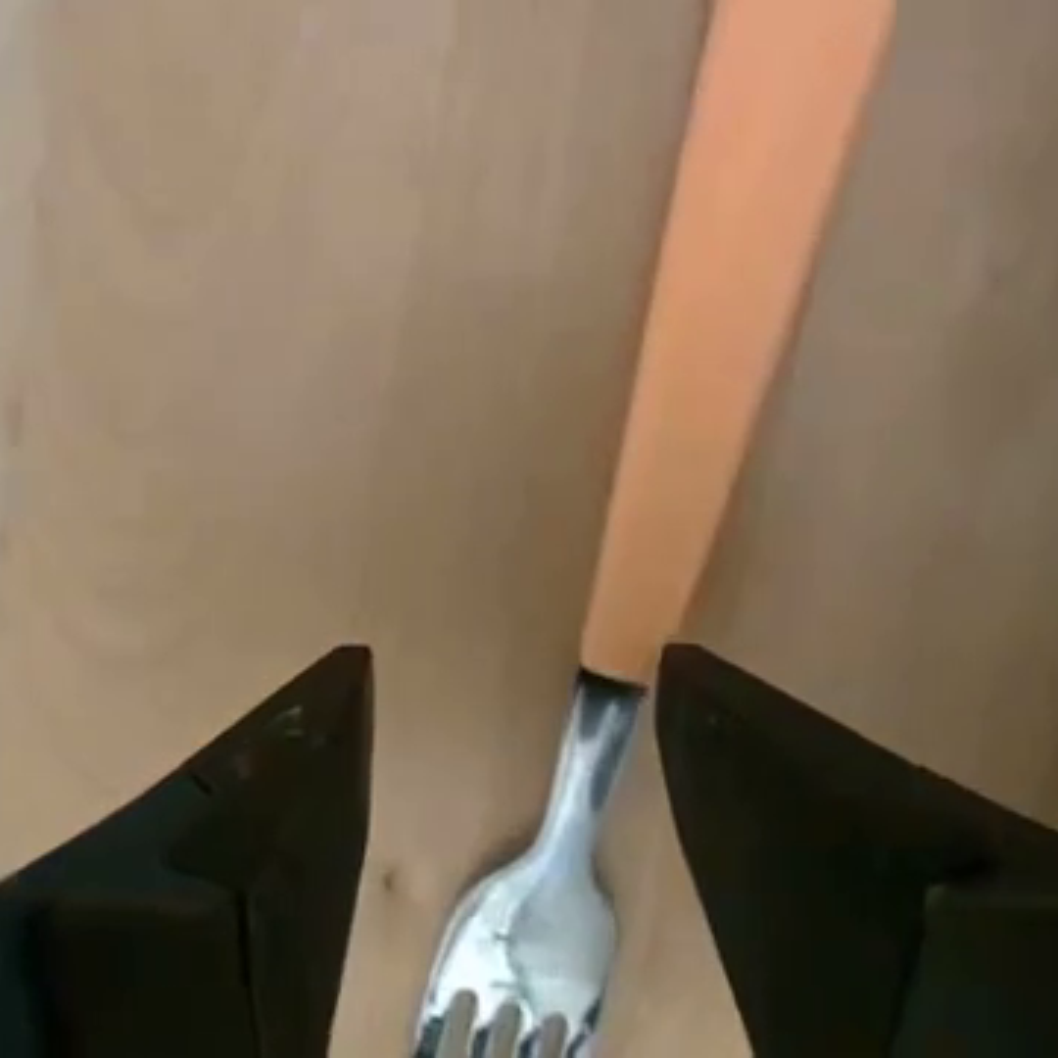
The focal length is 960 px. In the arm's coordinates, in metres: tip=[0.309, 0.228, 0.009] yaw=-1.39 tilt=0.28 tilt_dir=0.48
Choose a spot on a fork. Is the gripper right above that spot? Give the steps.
Fork: pixel (789, 54)
Spot straight below the gripper: (522, 687)
Gap right in the image ≈ 0.029 m
Gap up in the image ≈ 0.072 m
Image right, in the arm's axes = (cos(yaw), sin(yaw)) = (cos(-1.39), sin(-1.39)) = (0.180, -0.984)
Image up, in the arm's axes = (-sin(yaw), cos(yaw)) = (0.984, 0.180)
Move = gap right × image right + gap up × image up = 0.029 × (0.180, -0.984) + 0.072 × (0.984, 0.180) = (0.076, -0.016) m
Goal = tip + move = (0.309, 0.228) + (0.076, -0.016) = (0.385, 0.212) m
Distance to move = √(0.076² + (-0.016)²) = 0.078 m
Lined up (within 0.02 m)? 0.078 ≥ 0.02, so no
